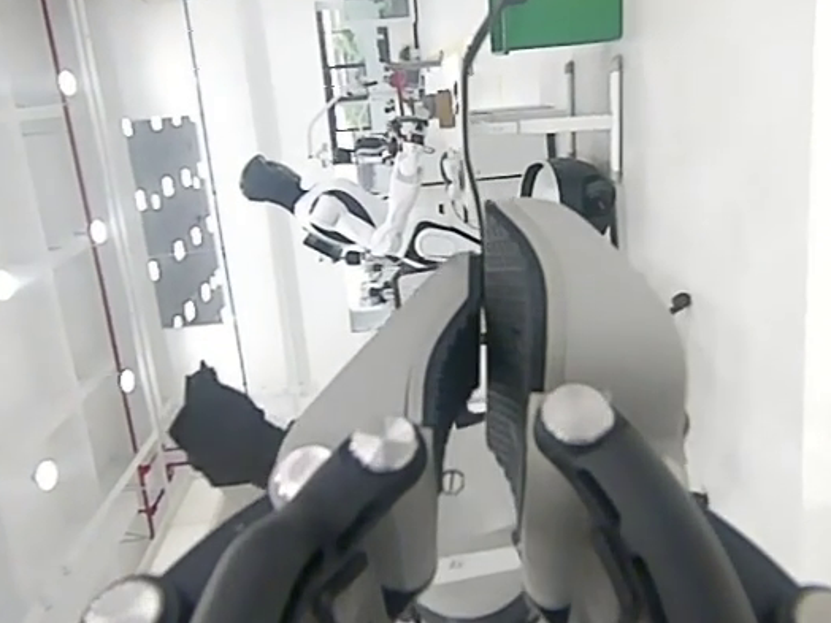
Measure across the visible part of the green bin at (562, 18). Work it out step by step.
Actual size ≈ 45.2 cm
Edges: (496, 22), (621, 10)
Size in pixels = √((621 - 496)² + (22 - 10)²) = 126 px
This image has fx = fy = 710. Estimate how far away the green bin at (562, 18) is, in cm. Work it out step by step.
Distance from the camera = focal length · actual size / size in pixels = 710 · 45.2 / 126 = 254.7 cm
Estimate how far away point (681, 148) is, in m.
2.179
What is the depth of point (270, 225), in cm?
740.4
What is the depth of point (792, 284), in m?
1.647
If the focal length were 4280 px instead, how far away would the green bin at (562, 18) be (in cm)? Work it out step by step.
Distance from the camera = focal length · actual size / size in pixels = 4280 · 45.2 / 126 = 1535.4 cm
